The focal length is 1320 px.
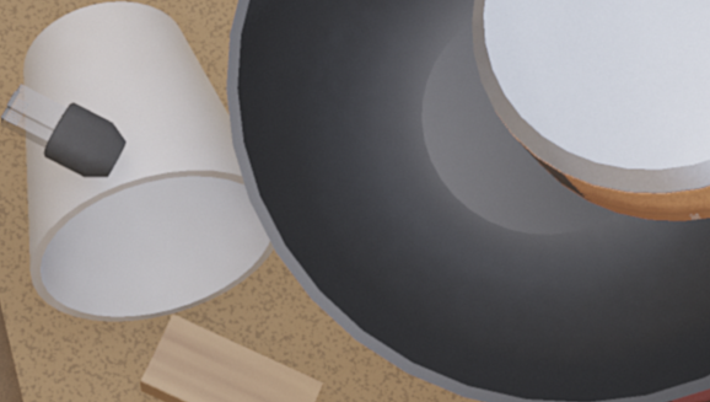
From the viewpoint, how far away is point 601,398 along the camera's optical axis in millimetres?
343

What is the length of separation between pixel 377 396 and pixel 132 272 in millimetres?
94

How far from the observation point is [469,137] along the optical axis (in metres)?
0.401

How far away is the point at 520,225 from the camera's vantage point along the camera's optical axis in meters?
0.396

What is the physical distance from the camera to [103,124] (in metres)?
0.374

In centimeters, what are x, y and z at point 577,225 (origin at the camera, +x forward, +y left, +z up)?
(39.5, -6.6, -0.7)

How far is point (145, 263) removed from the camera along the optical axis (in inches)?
17.58

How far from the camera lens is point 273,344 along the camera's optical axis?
45.6 centimetres

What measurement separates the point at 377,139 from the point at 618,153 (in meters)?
0.128

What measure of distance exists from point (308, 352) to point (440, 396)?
48 millimetres

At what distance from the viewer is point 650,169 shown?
0.279 meters

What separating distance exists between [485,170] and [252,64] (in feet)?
0.259

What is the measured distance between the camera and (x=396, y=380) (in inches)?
18.03

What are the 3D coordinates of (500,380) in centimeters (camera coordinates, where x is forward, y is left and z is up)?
(35.7, -3.9, -4.8)
